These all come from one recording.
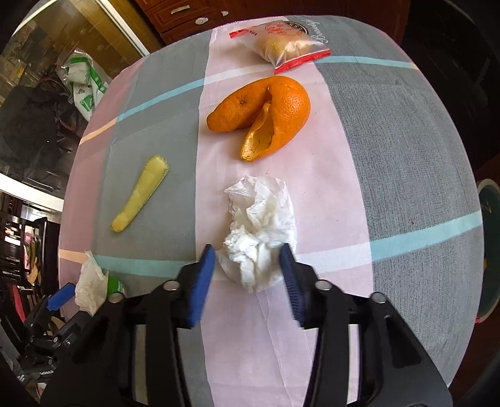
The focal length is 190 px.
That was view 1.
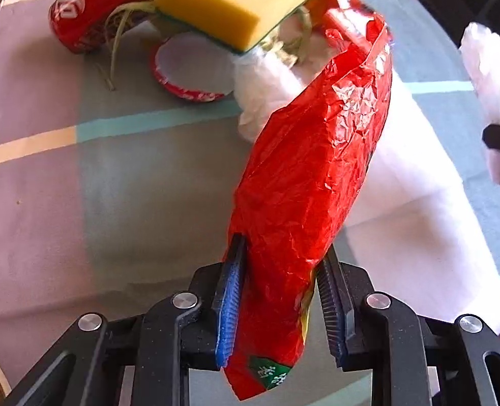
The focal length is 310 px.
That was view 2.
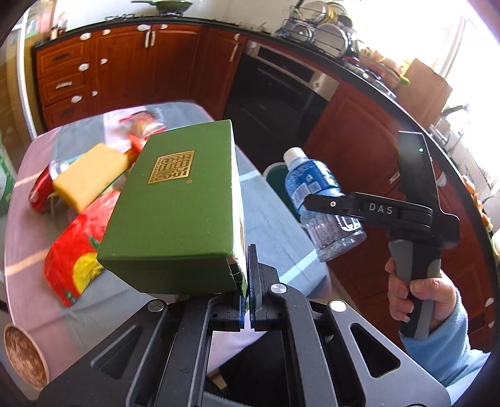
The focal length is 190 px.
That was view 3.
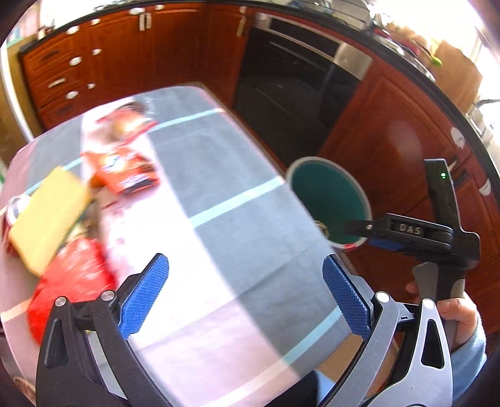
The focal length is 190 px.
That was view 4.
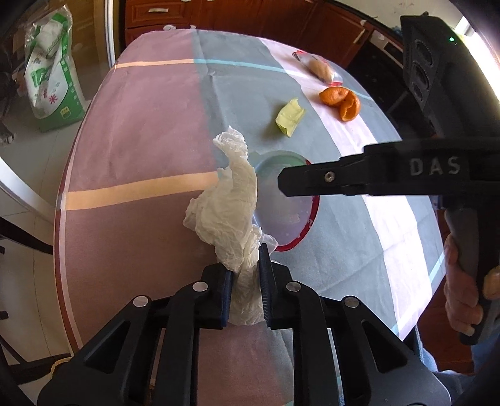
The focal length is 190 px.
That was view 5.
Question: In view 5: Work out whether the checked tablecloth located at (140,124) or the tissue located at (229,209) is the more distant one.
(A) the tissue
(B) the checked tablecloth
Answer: B

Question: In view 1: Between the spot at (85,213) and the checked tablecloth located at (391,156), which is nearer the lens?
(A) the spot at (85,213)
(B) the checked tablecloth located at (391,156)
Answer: B

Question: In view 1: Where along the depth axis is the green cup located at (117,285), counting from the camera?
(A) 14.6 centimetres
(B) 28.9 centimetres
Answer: A

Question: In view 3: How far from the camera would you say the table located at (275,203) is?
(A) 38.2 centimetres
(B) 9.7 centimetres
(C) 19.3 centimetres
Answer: A

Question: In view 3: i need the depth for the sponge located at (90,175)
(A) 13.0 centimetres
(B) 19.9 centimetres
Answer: B

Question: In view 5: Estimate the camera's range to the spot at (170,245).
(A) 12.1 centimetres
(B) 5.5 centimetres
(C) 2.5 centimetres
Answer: A

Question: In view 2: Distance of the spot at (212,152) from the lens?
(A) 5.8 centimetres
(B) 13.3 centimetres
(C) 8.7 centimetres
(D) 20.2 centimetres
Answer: D

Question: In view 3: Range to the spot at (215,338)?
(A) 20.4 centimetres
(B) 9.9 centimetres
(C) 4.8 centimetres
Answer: A

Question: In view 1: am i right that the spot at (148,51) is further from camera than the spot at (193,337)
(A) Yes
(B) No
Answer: A

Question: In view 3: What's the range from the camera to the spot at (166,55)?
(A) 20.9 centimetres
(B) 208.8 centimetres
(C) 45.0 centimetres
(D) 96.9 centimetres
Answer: D

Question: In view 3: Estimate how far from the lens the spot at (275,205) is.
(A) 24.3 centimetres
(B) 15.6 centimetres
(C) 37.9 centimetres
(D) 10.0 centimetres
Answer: C

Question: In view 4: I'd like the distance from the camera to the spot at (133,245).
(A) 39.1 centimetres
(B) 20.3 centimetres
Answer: B

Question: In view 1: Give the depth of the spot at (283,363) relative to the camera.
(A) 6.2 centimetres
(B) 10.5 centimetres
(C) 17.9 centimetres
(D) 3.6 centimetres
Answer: B

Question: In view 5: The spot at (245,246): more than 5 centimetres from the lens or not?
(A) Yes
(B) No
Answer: A

